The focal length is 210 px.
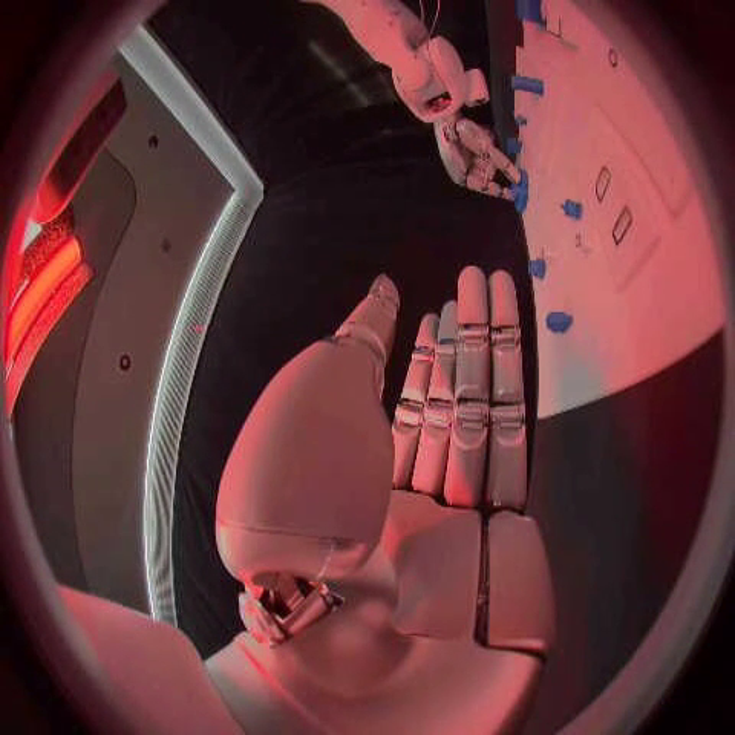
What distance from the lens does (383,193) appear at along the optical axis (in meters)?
0.968

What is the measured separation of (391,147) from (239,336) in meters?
1.299

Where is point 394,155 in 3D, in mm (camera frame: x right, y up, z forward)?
(136, 1066, 1052)

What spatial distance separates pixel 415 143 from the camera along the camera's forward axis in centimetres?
97.0

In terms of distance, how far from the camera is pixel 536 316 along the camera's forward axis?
0.233m

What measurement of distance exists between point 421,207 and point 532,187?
758 mm

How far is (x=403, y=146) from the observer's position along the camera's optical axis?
1003 mm

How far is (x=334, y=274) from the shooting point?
0.935m

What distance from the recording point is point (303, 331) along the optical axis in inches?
36.13

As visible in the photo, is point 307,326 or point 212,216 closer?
point 307,326

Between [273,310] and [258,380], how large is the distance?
0.305 meters

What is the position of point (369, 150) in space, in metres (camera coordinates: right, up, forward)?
(-0.017, 1.126, 1.080)

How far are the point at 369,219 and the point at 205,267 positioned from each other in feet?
4.162

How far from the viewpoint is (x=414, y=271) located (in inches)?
31.11

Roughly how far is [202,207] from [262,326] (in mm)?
1228

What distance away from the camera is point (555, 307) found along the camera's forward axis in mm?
188

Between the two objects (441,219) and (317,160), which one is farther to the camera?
(317,160)

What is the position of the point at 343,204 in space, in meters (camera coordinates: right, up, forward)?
(-0.161, 0.740, 1.042)

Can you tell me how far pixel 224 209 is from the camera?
53.09 inches

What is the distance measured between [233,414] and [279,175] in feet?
4.982
